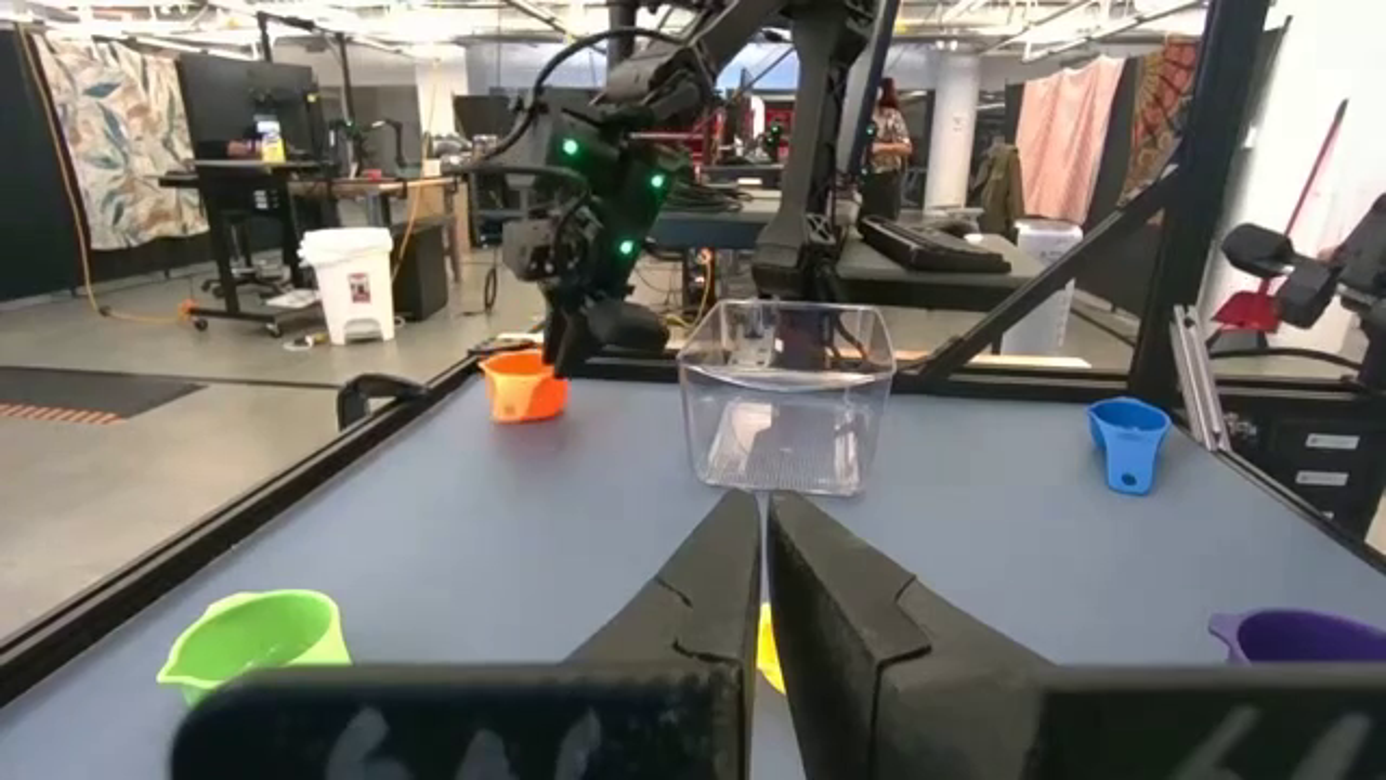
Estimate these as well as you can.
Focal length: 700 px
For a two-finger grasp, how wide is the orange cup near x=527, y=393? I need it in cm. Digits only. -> 7.3
